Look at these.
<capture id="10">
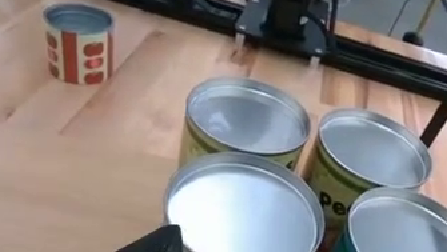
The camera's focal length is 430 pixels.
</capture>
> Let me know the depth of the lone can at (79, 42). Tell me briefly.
Somewhere near 443 mm.
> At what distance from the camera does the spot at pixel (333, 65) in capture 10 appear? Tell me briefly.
It's about 598 mm away.
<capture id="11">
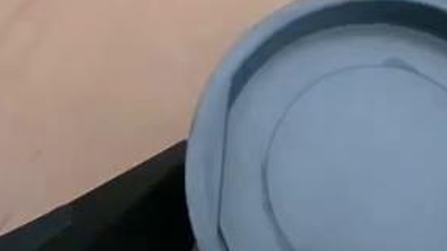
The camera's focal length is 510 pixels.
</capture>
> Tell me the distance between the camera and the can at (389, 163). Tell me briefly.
Roughly 80 mm.
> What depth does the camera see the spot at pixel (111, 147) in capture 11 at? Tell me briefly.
It's roughly 121 mm from the lens.
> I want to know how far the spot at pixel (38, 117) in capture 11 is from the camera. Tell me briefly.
About 125 mm.
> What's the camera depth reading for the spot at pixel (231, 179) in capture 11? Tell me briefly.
Depth: 83 mm.
